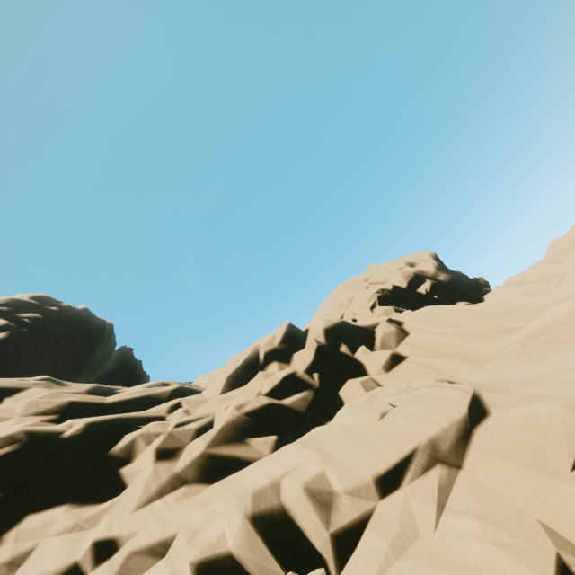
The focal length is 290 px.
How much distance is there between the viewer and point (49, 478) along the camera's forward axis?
347 inches

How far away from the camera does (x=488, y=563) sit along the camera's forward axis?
359 centimetres

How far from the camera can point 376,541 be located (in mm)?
4840

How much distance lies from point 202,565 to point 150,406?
8931 mm

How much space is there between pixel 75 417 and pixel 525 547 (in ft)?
45.0

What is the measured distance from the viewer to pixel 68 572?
6.50m

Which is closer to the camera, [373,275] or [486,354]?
[486,354]

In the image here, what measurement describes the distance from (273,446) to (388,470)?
462cm

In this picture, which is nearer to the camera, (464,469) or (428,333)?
(464,469)

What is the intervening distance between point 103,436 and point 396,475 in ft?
31.6

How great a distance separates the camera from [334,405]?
1137 centimetres

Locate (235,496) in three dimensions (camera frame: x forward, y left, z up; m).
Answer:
(6.19, 1.11, -4.50)

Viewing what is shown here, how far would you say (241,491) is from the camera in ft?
19.3

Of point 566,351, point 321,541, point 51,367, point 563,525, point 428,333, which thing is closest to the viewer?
point 563,525

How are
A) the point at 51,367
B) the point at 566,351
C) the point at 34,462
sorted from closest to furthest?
the point at 566,351
the point at 34,462
the point at 51,367

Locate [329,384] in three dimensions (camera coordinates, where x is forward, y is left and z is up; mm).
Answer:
(11977, -1740, -4061)

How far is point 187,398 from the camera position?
12398 millimetres

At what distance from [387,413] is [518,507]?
2.98m

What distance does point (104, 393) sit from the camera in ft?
44.8

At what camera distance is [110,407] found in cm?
1237

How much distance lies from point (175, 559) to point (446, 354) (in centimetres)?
1011

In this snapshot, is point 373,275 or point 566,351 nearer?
point 566,351

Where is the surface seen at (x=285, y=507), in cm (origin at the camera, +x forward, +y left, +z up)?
(561, 4, -429)
